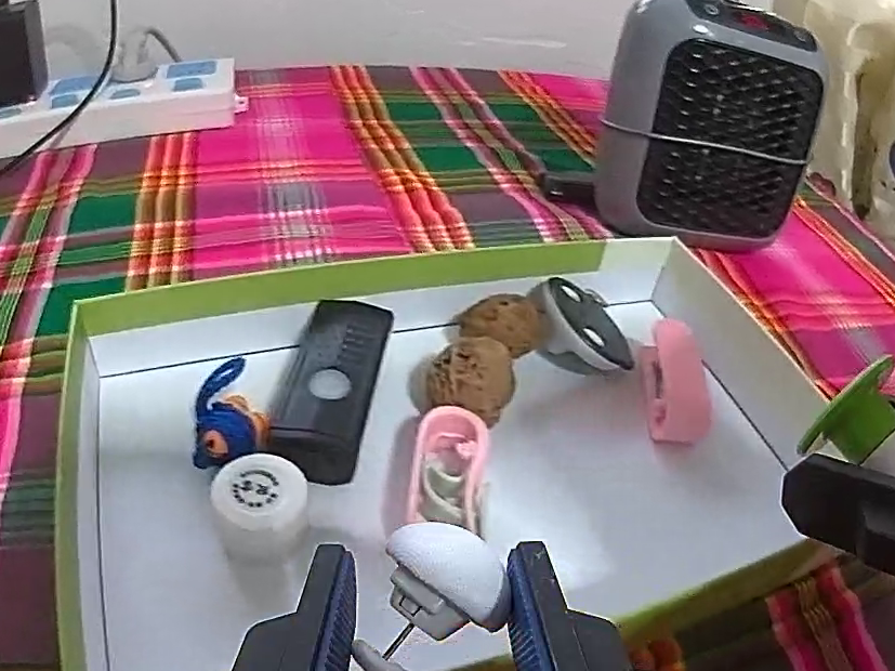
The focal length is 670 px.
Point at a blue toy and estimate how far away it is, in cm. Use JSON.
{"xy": [220, 422], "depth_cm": 19.2}
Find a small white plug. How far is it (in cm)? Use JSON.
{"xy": [441, 578], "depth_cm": 10.9}
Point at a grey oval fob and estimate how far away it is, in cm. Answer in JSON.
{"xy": [577, 329], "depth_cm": 23.5}
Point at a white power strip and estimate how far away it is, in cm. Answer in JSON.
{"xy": [94, 120], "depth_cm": 35.1}
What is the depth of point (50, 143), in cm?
35.0
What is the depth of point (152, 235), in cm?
28.9
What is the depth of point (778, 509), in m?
0.21
